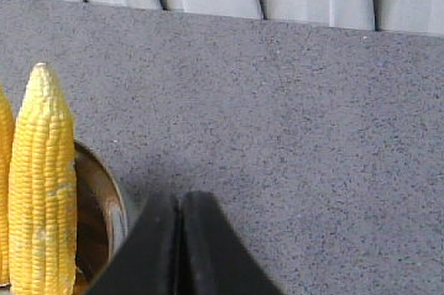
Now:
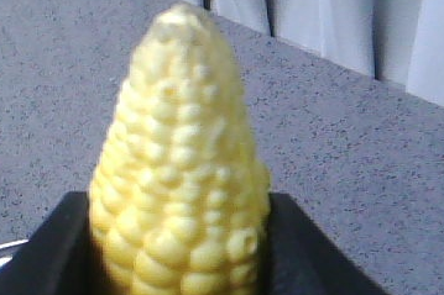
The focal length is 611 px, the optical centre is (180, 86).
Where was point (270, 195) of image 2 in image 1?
on the gripper
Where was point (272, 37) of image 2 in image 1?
[87, 4]
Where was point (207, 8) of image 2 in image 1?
out of view
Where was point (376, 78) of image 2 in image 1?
[164, 10]
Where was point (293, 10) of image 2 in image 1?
out of view
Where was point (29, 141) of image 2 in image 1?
out of view
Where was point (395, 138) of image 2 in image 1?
[183, 44]
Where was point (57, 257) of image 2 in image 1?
on the gripper
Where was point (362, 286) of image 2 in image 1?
on the gripper
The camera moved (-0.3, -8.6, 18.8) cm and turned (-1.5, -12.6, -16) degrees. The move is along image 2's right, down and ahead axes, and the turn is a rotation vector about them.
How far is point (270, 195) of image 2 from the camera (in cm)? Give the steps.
Match in image 1: it moves with the camera, so can't triangulate
Estimated depth ≈ 11.5 cm
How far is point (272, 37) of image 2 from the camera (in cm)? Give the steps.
Match in image 1: (87, 4)
Lens distortion: small
Without the rotation = (87, 4) rotated by (1.5, 12.6, 16) degrees = (249, -16)
Parallax in y = -16 - 37 = -53 px
Pixels from centre = -16 - 86 = -102 px
Depth = (focal length * move down - pixels from centre * move ahead) / parallax = (611 * (-8.6) - (-102) * 18.8) / (-53) = (-5254.6 - (-1917.6)) / (-53) = -3337 / (-53) = 63.0 cm
